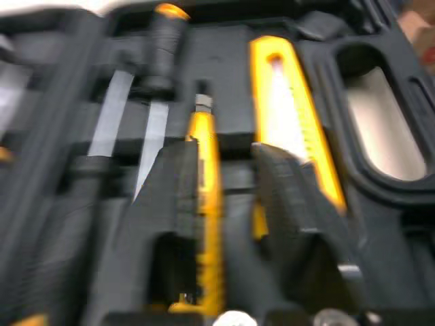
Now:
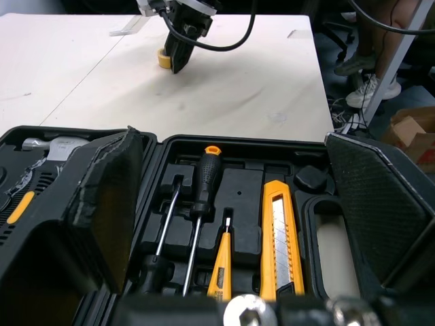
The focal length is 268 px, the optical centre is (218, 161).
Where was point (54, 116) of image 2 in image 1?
out of view
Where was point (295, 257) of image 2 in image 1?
[312, 128]
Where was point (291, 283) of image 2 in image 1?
[312, 162]
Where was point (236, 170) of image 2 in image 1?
[207, 32]
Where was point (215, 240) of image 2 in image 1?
[185, 123]
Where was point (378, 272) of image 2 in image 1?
on the gripper
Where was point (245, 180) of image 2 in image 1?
[223, 42]
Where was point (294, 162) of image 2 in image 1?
[293, 16]
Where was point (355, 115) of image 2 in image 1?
hidden
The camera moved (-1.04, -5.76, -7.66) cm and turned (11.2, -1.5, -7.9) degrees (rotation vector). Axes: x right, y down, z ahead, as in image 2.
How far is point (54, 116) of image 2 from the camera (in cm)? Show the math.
In image 1: out of view, so can't triangulate
Depth by eye: about 39.5 cm
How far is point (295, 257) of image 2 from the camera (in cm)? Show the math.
In image 1: (312, 128)
Lens distortion: small
Without the rotation = (312, 128) rotated by (-11.2, 1.5, 7.9) degrees = (320, 194)
Disparity in y = 194 - 257 = -63 px
Pixels from centre = 194 - 161 = 33 px
Depth = (focal length * move down - pixels from centre * move ahead) / disparity = (268 * (-5.76) - 33 * (-7.66)) / (-63) = (-1543.68 - (-252.78)) / (-63) = -1290.9 / (-63) = 20.5 cm
